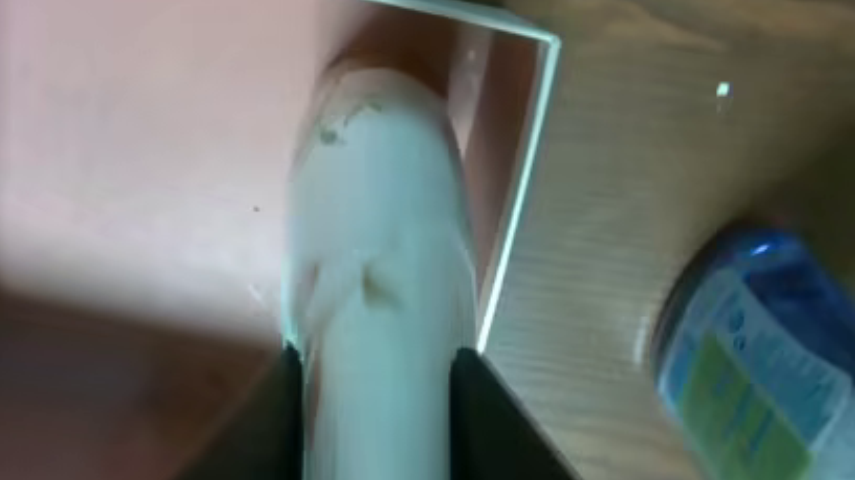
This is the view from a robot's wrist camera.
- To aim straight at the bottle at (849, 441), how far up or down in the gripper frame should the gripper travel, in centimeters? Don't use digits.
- six centimetres down
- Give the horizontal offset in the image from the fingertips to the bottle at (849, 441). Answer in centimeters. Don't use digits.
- eleven centimetres to the right
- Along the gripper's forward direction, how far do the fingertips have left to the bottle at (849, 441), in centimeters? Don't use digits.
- five centimetres
